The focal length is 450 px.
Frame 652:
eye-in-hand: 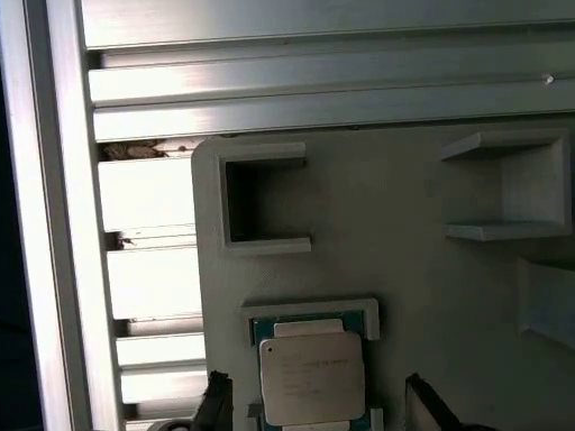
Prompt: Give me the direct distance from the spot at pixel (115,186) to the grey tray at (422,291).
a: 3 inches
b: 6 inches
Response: b: 6 inches

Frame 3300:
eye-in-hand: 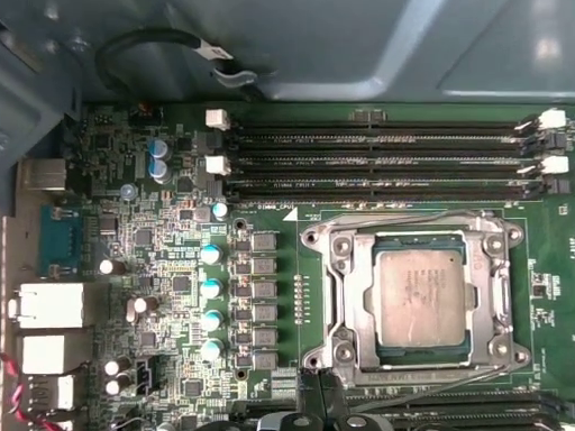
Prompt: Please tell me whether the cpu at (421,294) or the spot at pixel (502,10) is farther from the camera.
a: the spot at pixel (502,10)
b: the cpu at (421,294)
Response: b: the cpu at (421,294)

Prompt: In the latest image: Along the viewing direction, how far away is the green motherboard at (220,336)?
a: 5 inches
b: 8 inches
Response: b: 8 inches

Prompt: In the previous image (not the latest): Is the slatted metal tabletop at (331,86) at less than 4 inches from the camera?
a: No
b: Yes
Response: a: No

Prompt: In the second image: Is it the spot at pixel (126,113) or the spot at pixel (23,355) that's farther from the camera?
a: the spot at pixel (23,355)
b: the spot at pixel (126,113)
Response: b: the spot at pixel (126,113)

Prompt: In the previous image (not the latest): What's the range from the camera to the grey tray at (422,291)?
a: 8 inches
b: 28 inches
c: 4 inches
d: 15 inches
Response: a: 8 inches

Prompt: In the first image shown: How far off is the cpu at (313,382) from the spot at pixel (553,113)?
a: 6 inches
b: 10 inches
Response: a: 6 inches

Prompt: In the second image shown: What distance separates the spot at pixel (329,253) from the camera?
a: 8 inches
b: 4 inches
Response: a: 8 inches

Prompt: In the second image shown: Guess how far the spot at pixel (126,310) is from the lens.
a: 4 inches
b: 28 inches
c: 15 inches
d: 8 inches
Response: d: 8 inches

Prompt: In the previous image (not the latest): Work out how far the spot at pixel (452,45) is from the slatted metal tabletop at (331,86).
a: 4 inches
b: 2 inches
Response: b: 2 inches

